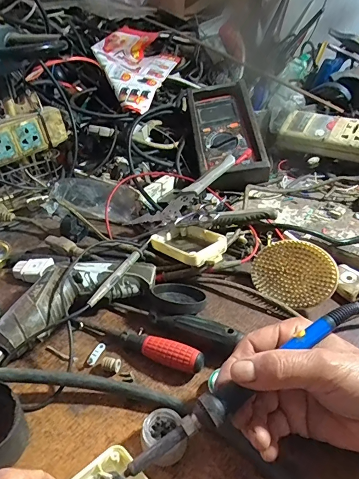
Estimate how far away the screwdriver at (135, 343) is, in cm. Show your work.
Edge pixels: (77, 322), (204, 365)
Actual size across the line of sight ~ 13.0 cm
Apparent size = sqrt((204 - 77)**2 + (365 - 322)**2) = 134 px
Focal length ~ 360 px
Depth = focal length * actual size / apparent size = 360 * 13.0 / 134 = 34.9 cm
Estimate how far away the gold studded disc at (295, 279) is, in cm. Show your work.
Edge pixels: (250, 275), (339, 275)
Actual size across the line of sight ~ 10.1 cm
Apparent size = 339 - 250 = 89 px
Depth = focal length * actual size / apparent size = 360 * 10.1 / 89 = 40.9 cm
